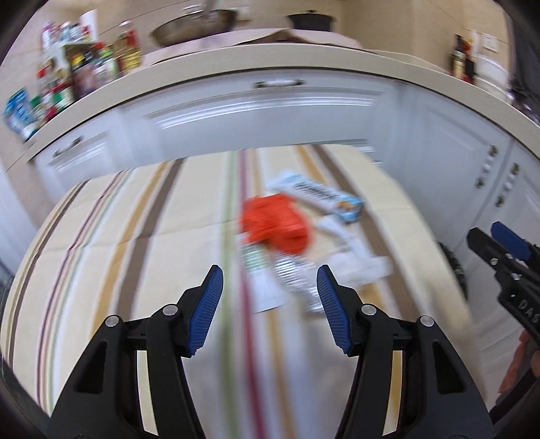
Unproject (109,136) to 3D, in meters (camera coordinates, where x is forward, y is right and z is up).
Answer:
(0.380, -0.408, 0.206)

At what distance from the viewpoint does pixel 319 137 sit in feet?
1.82

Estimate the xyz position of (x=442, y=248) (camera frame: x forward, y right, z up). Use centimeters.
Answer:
(44.8, 49.6, -8.6)

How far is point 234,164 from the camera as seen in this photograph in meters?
0.36

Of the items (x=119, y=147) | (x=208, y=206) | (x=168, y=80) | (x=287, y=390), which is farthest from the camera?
(x=119, y=147)

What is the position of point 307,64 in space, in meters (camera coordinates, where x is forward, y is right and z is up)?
(0.387, 0.085, 0.360)

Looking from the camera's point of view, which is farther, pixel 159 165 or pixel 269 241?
pixel 159 165

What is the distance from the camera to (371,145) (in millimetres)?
613

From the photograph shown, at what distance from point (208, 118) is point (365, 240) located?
434 mm

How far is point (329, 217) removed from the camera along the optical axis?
0.24 meters

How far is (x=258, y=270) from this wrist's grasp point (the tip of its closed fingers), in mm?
66

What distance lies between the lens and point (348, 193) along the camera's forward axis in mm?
283

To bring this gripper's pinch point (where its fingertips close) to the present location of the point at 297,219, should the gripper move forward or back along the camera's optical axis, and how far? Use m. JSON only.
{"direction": "forward", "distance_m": 0.060}

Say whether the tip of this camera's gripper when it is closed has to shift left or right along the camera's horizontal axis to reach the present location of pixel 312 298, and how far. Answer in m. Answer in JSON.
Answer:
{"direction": "right", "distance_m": 0.036}

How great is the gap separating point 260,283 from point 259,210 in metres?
0.07

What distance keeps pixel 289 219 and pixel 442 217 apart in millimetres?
568

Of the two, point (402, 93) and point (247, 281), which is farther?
point (402, 93)

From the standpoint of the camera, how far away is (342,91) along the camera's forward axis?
0.47 metres

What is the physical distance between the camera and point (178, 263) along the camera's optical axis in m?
0.21

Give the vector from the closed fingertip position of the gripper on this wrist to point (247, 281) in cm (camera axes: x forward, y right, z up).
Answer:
(6.3, -2.2, -2.6)

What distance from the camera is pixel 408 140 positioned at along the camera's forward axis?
53.9 centimetres

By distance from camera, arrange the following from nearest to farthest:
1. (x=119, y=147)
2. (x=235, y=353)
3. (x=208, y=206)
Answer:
(x=235, y=353)
(x=208, y=206)
(x=119, y=147)

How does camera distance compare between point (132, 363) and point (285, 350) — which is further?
point (285, 350)

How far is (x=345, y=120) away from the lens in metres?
0.53

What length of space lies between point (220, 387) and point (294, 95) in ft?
1.85

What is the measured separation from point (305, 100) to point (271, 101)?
0.09 m

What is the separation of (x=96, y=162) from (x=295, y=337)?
0.61 m
